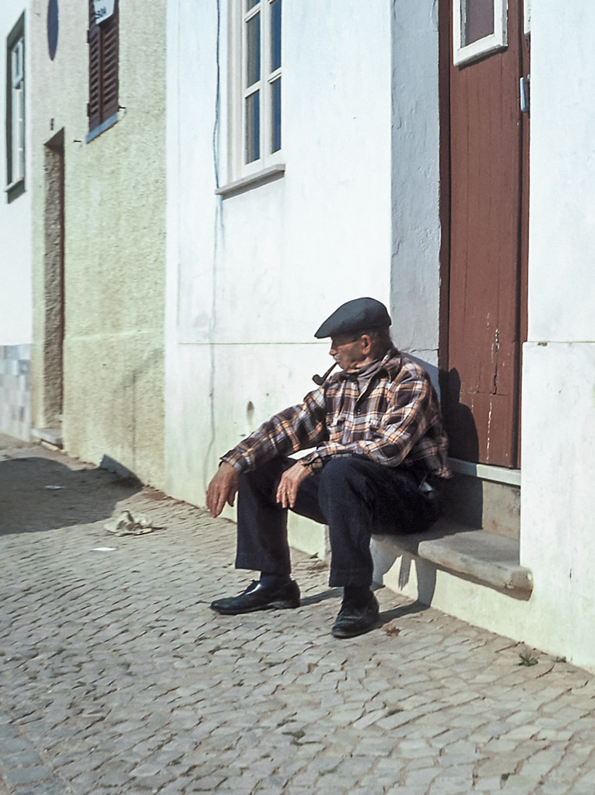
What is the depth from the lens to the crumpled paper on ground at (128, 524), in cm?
641.0
